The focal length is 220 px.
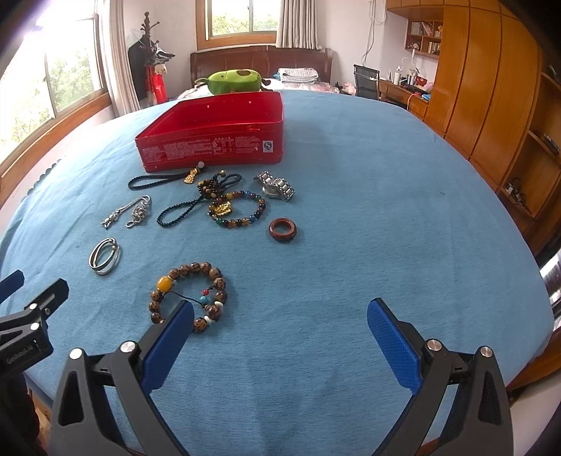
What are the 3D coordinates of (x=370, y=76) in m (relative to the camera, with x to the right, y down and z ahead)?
(0.915, -1.652, 1.584)

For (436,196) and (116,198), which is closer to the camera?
(116,198)

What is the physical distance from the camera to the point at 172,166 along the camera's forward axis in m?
0.313

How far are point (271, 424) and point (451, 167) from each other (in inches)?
23.20

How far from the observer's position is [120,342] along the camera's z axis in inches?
5.76

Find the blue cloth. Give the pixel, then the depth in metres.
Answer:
(368, 210), 0.262 metres

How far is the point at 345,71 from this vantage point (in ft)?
7.070

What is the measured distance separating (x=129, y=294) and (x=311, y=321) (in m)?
0.184

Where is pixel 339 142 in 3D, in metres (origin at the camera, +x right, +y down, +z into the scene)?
(0.116, -0.189, 0.381)

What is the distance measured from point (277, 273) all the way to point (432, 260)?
0.626ft

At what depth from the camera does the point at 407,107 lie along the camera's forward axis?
1740 millimetres

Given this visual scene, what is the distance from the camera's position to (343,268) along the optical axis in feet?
0.686

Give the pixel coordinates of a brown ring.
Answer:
(283, 230)

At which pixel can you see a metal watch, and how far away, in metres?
(275, 186), 0.260 metres

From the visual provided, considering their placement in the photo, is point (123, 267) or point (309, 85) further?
point (309, 85)

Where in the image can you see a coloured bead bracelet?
[238, 209]

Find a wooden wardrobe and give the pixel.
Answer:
(491, 88)

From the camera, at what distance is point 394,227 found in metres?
0.246

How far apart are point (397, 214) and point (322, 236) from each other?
0.119 m

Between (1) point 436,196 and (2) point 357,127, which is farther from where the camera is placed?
(2) point 357,127

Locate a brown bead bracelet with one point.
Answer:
[189,295]

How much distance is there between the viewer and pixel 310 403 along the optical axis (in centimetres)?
13.0

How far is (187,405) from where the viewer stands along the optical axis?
4.83 inches
